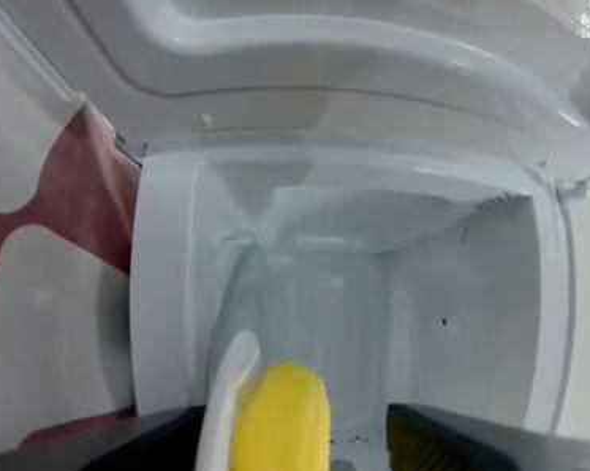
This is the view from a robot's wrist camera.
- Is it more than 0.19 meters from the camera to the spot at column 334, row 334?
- Yes.
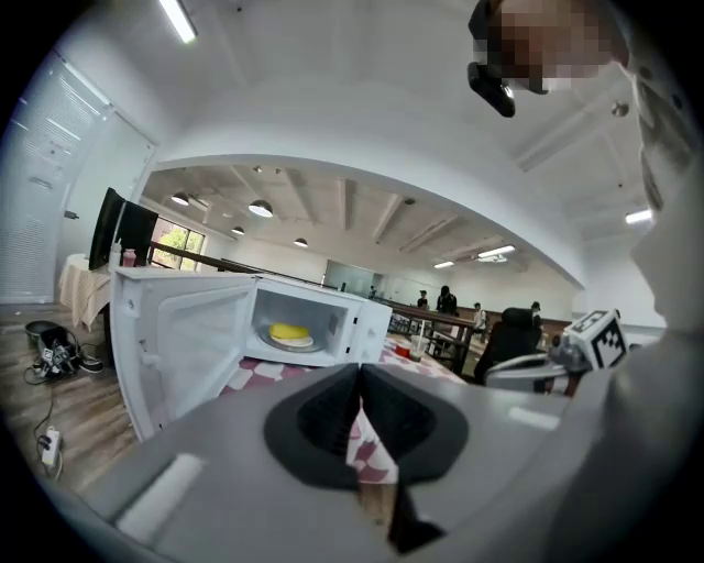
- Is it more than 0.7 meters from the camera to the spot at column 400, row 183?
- Yes.
